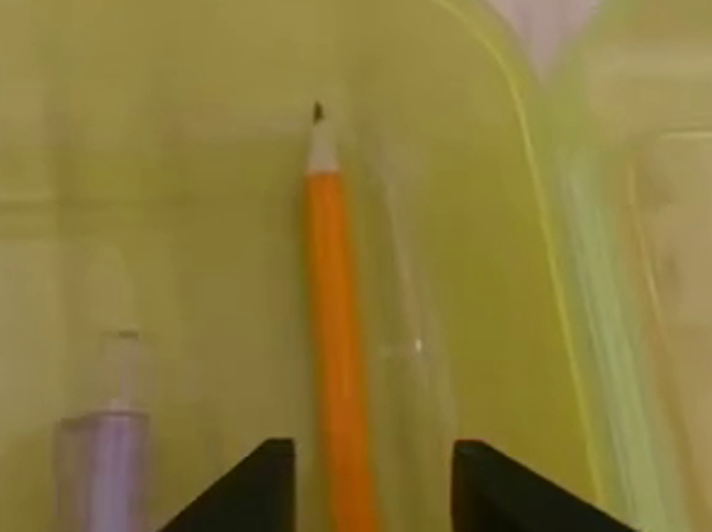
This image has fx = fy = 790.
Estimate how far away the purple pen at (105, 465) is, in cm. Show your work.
Actual size ≈ 1.4 cm
Edge pixels: (57, 465), (147, 465)
Size in pixels = 147 - 57 = 90 px
Distance = focal length × actual size / size in pixels = 790 × 1.4 / 90 = 12.3 cm
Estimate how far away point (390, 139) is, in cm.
14.0
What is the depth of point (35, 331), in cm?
12.7
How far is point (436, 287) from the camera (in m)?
0.139
